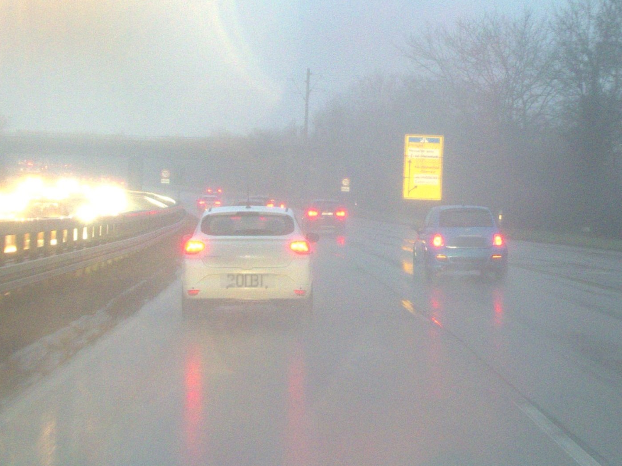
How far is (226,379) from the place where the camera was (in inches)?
732

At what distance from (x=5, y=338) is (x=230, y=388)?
3715 millimetres

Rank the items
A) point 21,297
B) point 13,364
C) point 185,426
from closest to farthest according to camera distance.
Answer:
1. point 13,364
2. point 185,426
3. point 21,297

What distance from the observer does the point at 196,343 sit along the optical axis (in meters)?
18.6

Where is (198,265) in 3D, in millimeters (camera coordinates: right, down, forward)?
(-1382, 391, 18670)

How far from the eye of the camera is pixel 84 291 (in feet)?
78.3

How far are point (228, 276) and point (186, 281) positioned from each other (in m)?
0.51

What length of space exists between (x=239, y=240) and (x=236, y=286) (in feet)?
1.90

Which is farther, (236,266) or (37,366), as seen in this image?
(236,266)

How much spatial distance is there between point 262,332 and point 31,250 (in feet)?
14.5

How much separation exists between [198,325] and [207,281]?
1.80 feet

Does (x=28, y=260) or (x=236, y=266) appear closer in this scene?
(x=236, y=266)

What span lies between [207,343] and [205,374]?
38 centimetres

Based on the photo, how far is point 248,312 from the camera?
18660 mm

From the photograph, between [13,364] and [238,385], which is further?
[238,385]

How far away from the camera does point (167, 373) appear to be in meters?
18.4

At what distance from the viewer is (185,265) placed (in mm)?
18617

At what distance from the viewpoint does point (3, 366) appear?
1331 cm

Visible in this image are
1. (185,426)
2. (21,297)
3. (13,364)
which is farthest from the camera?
(21,297)

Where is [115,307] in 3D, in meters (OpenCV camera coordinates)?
(-2.72, 1.02, 21.08)

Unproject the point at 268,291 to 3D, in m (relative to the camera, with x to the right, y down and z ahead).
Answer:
(-0.52, 0.71, 18.56)

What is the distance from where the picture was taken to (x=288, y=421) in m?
18.6

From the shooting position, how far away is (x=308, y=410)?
18630 mm
